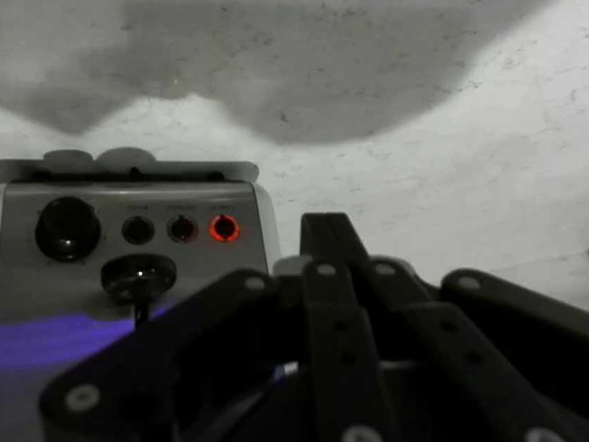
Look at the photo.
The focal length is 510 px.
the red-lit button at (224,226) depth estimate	27.8cm.
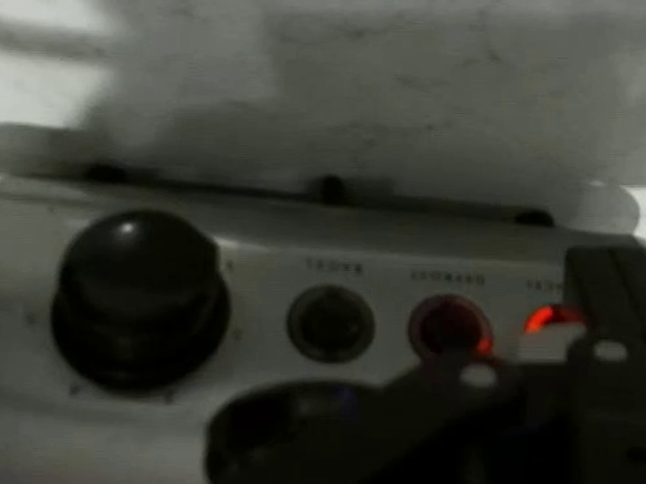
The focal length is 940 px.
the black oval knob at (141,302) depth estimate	15.1cm.
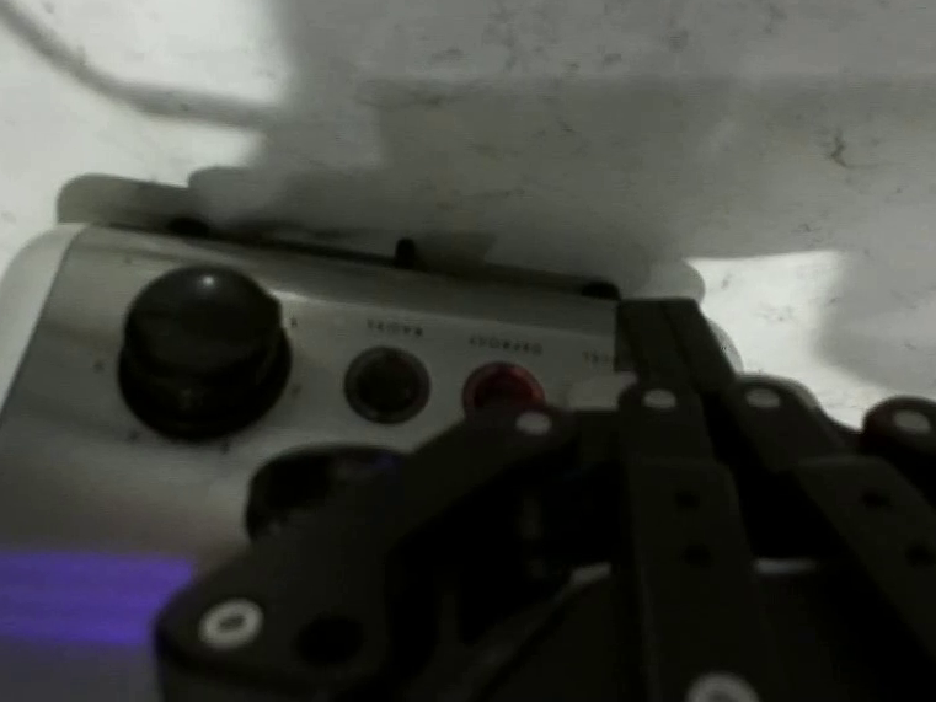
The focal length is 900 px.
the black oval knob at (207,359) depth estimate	15.0cm.
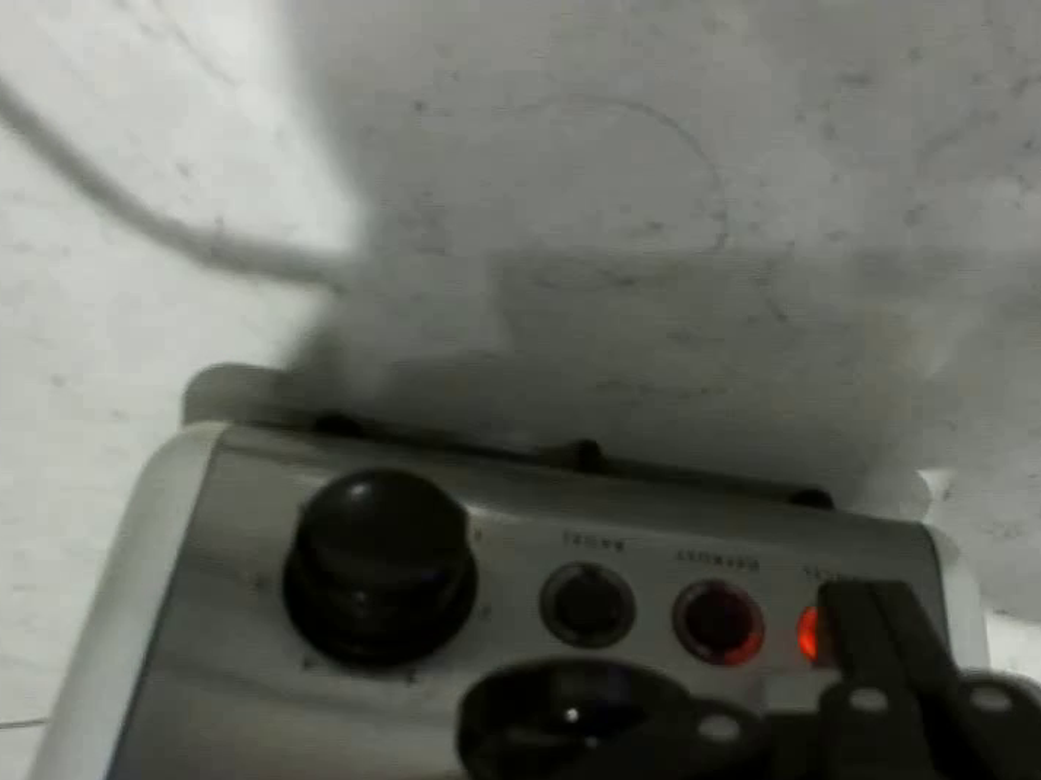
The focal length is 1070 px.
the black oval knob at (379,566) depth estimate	15.5cm.
